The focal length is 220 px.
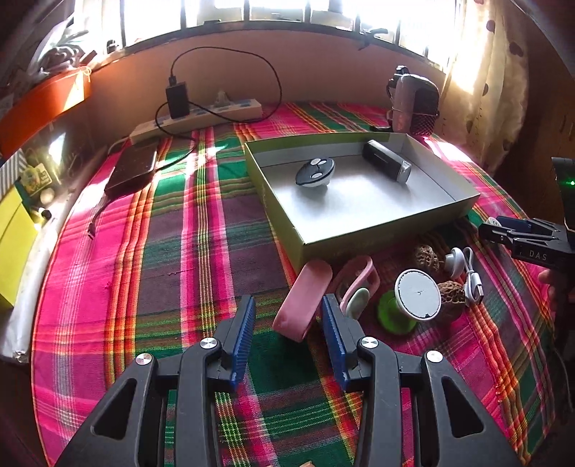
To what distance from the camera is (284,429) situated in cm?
8.8

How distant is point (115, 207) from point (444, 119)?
3.100ft

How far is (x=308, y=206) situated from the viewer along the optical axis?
0.197m

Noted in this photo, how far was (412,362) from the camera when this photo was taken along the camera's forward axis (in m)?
0.067

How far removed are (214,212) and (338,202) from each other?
0.115 m

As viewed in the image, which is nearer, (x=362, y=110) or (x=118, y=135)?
(x=118, y=135)

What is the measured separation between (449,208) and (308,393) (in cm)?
19.3

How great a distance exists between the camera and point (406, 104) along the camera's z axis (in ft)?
0.930

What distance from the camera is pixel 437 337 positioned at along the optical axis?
12.0 centimetres

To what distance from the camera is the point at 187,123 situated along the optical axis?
321 mm

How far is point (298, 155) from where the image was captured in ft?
0.793

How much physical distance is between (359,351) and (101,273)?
7.98 inches

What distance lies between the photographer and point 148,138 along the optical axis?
1.003ft

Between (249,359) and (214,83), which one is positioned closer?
(249,359)

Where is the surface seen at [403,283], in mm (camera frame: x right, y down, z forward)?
(66, 23, 113)

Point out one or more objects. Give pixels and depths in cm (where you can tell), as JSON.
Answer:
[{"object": "oval key fob", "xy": [315, 172], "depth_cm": 20.3}, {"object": "dark rectangular gadget", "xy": [386, 165], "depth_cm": 23.0}, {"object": "shallow cardboard box", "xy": [359, 244], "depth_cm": 14.5}, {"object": "white USB cable", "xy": [472, 278]}]

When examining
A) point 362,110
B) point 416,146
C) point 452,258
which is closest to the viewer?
point 452,258

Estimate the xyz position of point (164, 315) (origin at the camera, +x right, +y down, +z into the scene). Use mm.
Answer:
(-83, 48, 128)
